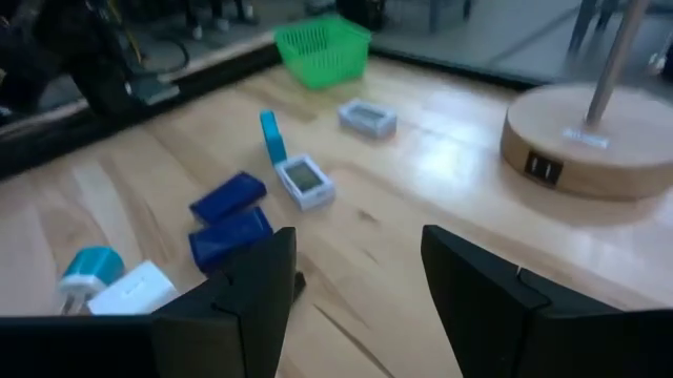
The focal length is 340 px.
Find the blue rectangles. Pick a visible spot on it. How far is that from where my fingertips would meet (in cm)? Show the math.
Where the fingertips would meet: at (367, 246), depth ≈ 10.9 cm
Blue rectangles: at (228, 196), depth ≈ 30.3 cm
Ahead = object depth - fingertip depth = 30.3 - 10.9 = 19.4 cm
Right of the fingertips ≈ -10.3 cm
Down from the fingertips ≈ -1.1 cm
Distance = sqrt(ahead^2 + right^2 + down^2) = sqrt(19.4^2 + (-10.3)^2 + (-1.1)^2) = 22.0 cm
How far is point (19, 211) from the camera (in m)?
0.353
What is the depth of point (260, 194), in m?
0.314
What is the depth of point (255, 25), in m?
3.670
